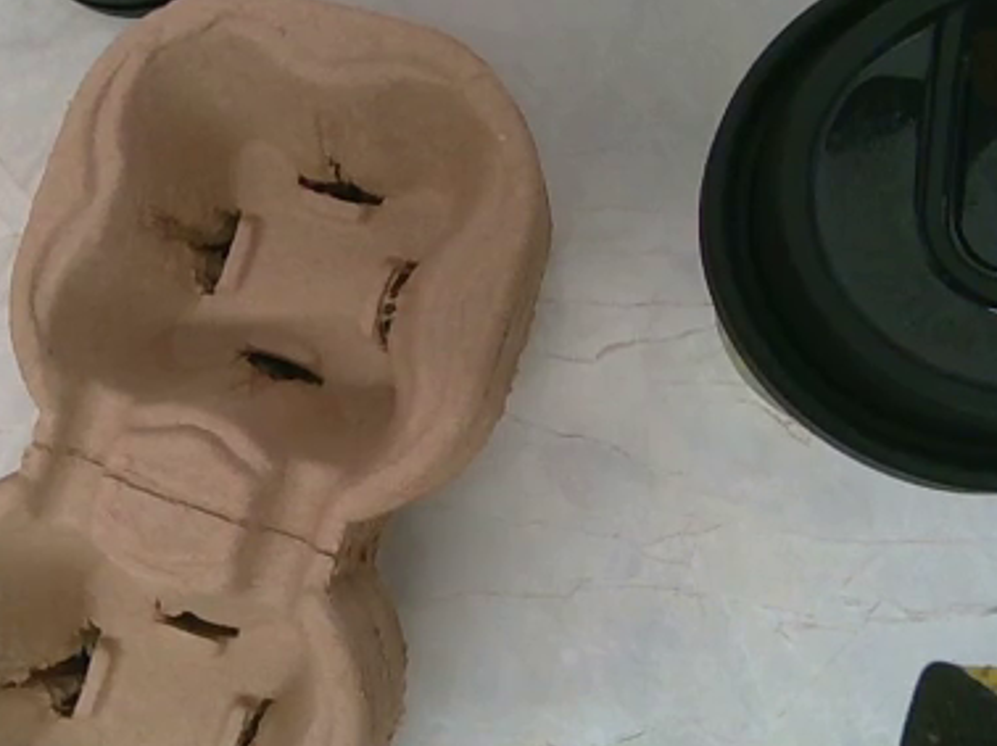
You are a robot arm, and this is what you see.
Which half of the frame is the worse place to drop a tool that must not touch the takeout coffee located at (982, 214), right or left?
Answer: right
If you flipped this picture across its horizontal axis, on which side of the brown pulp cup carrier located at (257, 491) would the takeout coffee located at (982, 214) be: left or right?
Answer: right
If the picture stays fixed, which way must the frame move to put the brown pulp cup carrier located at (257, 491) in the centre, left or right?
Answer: left
